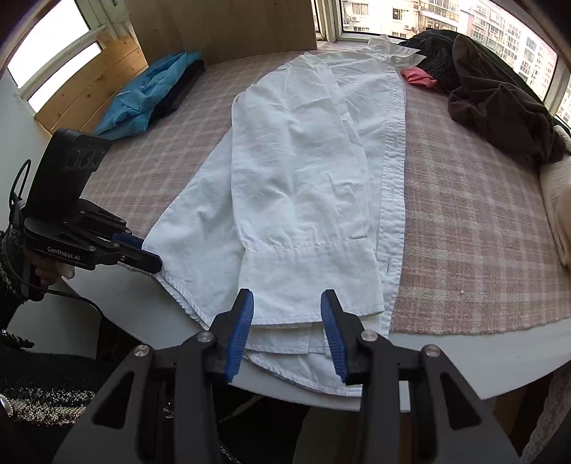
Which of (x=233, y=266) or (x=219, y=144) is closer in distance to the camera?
(x=233, y=266)

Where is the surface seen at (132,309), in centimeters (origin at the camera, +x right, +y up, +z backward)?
(-18.2, -8.5, -20.8)

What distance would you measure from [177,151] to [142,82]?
0.340 m

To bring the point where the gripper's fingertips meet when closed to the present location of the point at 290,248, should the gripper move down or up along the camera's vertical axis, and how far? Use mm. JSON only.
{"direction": "up", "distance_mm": 28}

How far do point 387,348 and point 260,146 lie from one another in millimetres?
224

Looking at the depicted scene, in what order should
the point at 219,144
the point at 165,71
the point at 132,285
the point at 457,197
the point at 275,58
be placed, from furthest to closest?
the point at 275,58
the point at 165,71
the point at 219,144
the point at 132,285
the point at 457,197

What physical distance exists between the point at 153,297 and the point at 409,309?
256mm

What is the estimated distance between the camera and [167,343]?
0.609ft

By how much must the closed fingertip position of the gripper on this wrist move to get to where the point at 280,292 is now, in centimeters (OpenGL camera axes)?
(-0.4, -0.7, -4.4)

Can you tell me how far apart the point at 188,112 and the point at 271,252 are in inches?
14.42

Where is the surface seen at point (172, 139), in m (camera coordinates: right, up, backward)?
(-0.200, 0.177, -0.329)

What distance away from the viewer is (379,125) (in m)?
0.224

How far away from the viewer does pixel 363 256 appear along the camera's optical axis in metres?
0.166

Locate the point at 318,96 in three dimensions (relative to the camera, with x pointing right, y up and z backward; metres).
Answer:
(0.045, 0.189, -0.250)

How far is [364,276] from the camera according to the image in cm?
16.0

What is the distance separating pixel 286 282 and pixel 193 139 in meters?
0.280

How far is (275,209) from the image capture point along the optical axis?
201 mm

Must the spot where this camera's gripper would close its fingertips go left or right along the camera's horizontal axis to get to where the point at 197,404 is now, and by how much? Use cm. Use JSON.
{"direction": "left", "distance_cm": 2.5}

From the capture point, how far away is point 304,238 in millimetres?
186

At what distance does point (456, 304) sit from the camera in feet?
0.487

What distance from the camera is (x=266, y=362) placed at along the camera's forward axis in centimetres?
15.9

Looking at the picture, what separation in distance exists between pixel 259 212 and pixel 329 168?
0.268 feet

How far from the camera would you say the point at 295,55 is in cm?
40.3

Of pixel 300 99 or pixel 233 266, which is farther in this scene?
pixel 300 99

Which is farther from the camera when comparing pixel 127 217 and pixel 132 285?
pixel 127 217

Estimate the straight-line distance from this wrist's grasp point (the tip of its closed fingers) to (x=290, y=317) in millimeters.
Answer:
43

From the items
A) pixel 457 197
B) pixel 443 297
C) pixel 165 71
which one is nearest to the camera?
pixel 443 297
